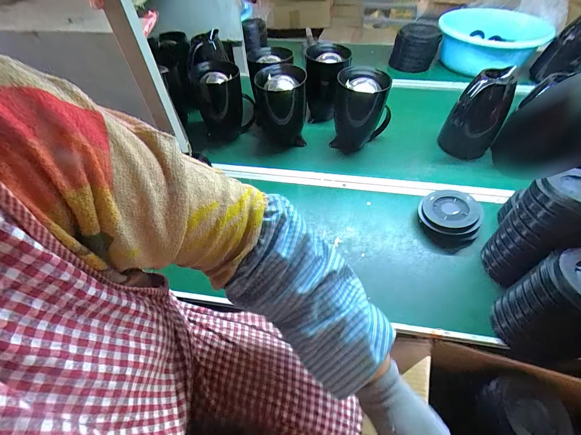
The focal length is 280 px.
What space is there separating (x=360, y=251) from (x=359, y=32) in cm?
158.5

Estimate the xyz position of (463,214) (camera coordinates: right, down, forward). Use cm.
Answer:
(36.3, -0.6, 58.7)

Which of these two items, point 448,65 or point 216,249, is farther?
point 448,65

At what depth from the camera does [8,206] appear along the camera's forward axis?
14.4cm

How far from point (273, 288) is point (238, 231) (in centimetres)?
6.9

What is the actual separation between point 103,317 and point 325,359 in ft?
0.66

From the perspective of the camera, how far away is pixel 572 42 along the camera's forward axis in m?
0.97

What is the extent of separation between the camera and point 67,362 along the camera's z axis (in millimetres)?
175

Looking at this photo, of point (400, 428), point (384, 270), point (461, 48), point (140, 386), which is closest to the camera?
point (140, 386)

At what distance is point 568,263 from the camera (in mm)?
396

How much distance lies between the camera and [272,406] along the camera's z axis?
349 mm

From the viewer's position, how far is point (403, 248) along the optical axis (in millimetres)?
599

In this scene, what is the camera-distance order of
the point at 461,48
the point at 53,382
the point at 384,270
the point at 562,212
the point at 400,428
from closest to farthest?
1. the point at 53,382
2. the point at 400,428
3. the point at 562,212
4. the point at 384,270
5. the point at 461,48

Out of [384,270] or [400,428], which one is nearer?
[400,428]

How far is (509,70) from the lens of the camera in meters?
0.68

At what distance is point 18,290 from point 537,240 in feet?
2.15

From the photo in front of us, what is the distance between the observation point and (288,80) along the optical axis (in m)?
0.70

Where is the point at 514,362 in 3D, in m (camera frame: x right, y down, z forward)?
(0.390, 0.253, 0.486)

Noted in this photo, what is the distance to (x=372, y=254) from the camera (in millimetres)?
593

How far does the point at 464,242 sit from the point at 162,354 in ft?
1.97

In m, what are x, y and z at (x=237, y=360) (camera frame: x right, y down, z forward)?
(-0.072, 0.195, 0.383)

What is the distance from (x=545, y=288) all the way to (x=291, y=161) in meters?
0.65

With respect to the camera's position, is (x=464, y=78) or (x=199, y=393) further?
(x=464, y=78)
